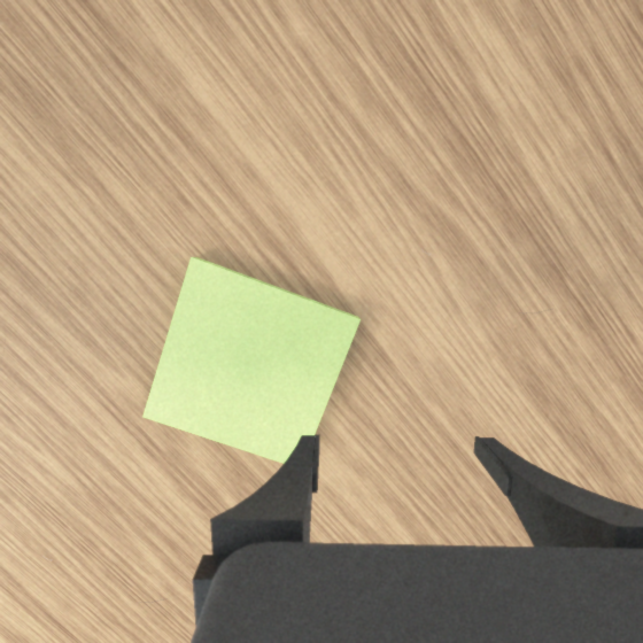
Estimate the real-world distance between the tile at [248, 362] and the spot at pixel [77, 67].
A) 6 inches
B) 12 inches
A
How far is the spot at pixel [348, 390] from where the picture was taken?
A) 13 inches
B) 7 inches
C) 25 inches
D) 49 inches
B
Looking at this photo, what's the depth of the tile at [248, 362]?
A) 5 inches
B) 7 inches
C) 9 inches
B
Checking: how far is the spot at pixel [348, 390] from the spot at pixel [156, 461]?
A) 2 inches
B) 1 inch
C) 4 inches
C
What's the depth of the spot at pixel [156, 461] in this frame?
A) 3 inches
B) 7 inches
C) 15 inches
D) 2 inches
B
